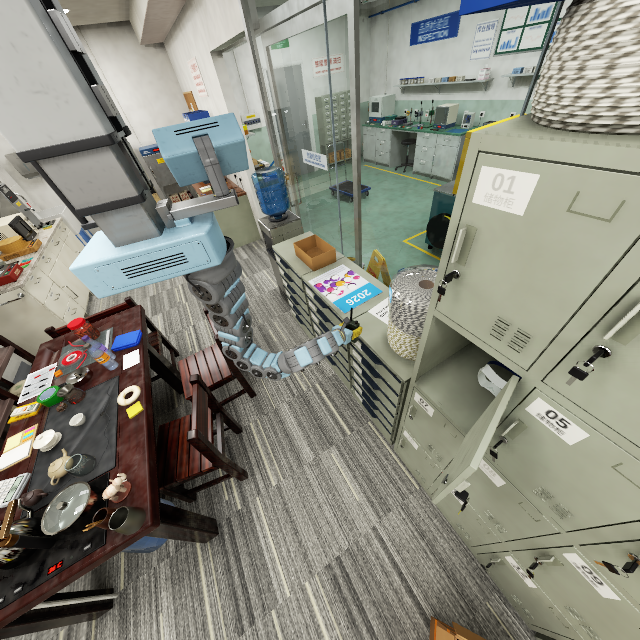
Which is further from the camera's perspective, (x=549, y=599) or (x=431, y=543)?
(x=431, y=543)

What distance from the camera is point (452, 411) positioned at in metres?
0.95

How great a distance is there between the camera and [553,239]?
0.42 metres

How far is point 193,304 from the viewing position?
125.18 inches

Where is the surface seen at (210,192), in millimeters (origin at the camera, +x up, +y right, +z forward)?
(2009, -1726, 3915)

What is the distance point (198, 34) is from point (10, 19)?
3438 millimetres

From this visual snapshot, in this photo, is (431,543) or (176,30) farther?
(176,30)

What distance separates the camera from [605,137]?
1.139ft

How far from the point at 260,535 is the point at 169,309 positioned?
2.70 m

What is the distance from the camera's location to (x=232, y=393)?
219.5 centimetres

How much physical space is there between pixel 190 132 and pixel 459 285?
71.6cm

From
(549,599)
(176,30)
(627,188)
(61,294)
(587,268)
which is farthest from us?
(176,30)

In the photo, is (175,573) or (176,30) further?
(176,30)

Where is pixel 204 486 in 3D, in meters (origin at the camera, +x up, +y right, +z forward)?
(-1.066, -0.739, 1.590)

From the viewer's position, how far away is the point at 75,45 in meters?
0.41

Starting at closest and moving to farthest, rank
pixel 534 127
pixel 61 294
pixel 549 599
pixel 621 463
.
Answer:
pixel 534 127
pixel 621 463
pixel 549 599
pixel 61 294

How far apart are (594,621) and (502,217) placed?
4.021 feet

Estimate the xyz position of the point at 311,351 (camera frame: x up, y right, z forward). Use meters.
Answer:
(-0.116, -0.031, 0.912)

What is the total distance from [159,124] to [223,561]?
253.98 inches

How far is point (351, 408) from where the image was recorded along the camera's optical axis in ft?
6.43

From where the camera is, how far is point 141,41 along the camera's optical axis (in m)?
3.78

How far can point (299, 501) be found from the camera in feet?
5.19

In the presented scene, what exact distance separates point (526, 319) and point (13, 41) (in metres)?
0.97
